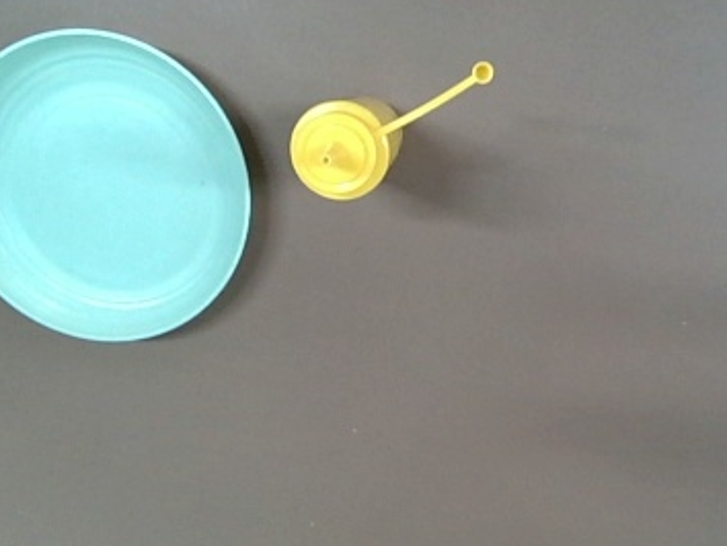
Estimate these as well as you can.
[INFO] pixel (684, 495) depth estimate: 55.4 cm
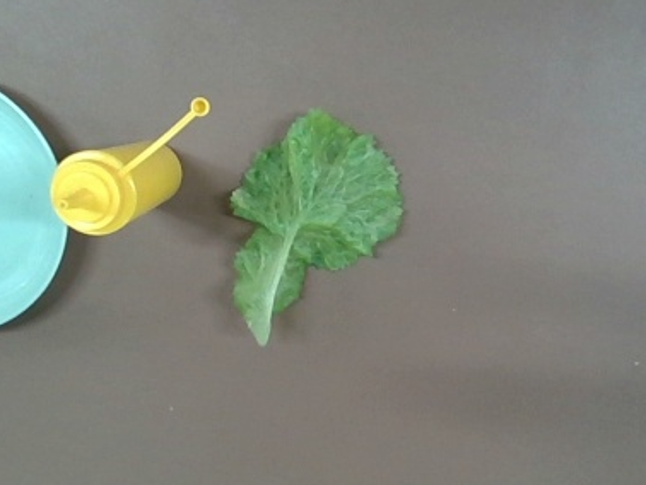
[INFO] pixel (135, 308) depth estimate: 52.5 cm
